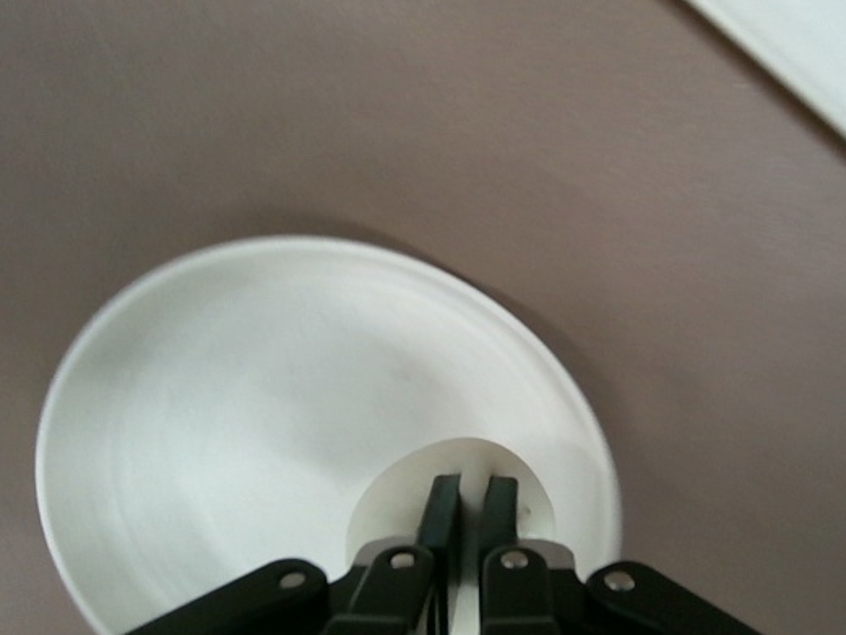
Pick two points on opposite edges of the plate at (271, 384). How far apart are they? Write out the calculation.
Physical span ≈ 18.1 cm
Edge pixels: (36, 457), (577, 386)
Span in pixels = √((577 - 36)² + (457 - 386)²) = 546 px
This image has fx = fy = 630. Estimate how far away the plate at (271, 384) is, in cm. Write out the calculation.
Depth = focal length · physical span / span in pixels = 630 · 18.1 / 546 = 20.9 cm
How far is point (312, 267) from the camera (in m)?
0.203
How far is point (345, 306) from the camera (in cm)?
21.0
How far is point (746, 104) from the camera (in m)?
0.198
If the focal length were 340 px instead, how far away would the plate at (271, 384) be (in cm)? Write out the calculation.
Depth = focal length · physical span / span in pixels = 340 · 18.1 / 546 = 11.3 cm
